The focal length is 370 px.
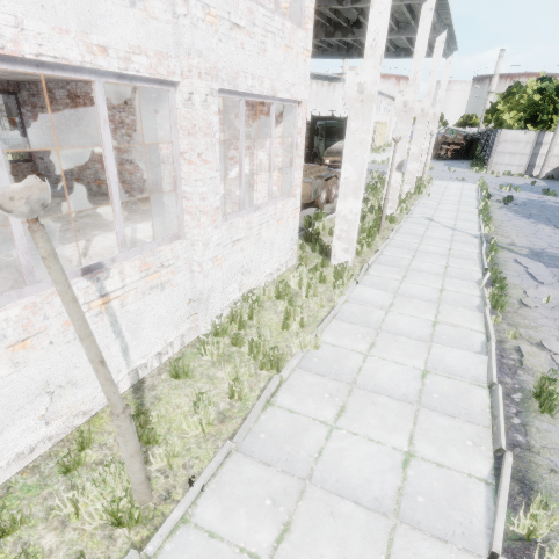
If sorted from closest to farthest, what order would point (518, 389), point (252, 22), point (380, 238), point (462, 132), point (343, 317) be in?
point (518, 389)
point (252, 22)
point (343, 317)
point (380, 238)
point (462, 132)

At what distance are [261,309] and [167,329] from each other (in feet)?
6.64

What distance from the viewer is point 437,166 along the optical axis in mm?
40157

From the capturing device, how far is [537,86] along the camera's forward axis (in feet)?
113

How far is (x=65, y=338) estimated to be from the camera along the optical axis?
4.34 m

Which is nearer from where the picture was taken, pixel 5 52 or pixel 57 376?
pixel 5 52

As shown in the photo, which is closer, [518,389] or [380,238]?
[518,389]

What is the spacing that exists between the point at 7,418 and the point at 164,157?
13.4 ft

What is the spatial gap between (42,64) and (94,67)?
1.73ft

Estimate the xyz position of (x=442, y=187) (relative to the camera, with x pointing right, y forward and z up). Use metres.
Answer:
(11.25, 26.41, 6.23)

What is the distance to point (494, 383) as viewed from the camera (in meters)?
5.83

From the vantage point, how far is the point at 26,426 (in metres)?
4.06

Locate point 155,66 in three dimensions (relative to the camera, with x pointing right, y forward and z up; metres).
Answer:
(-1.56, 4.92, 2.64)

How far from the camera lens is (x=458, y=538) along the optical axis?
3.58 metres

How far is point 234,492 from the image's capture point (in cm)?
394

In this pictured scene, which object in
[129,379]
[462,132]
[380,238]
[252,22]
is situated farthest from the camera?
[462,132]

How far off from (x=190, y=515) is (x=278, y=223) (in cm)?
687

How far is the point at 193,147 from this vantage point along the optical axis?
5.63 metres

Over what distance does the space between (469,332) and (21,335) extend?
25.0 feet

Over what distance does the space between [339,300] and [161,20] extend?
5.77m

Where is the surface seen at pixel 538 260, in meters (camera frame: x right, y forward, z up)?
(8.45, 12.27, 0.57)

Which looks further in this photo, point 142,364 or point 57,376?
point 142,364

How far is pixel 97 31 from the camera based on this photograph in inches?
162
